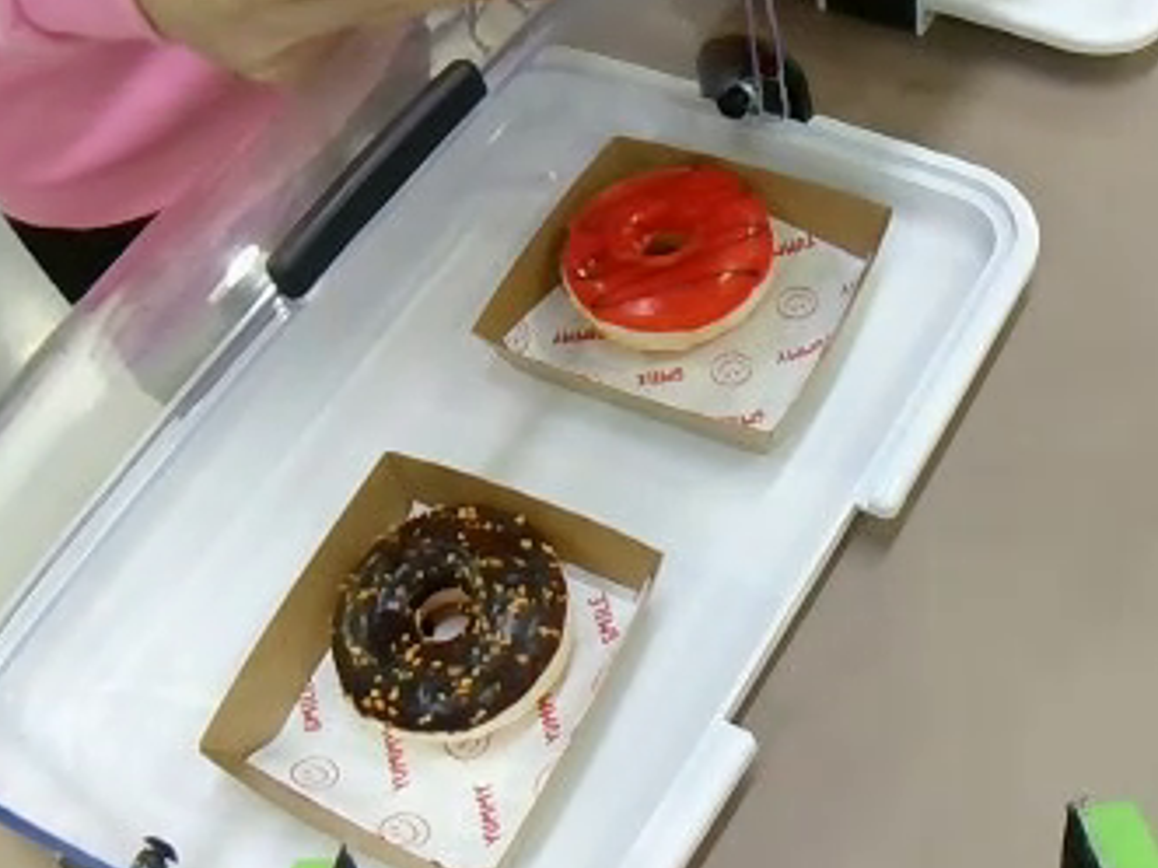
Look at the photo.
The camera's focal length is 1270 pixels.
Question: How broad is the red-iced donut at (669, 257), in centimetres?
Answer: 8.8cm

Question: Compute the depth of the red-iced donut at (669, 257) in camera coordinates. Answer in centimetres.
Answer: 53.1cm

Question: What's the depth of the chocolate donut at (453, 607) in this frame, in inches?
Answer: 18.2in

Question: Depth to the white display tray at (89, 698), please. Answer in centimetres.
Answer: 49.6cm

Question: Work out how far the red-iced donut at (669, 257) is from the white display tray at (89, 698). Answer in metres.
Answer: 0.314m

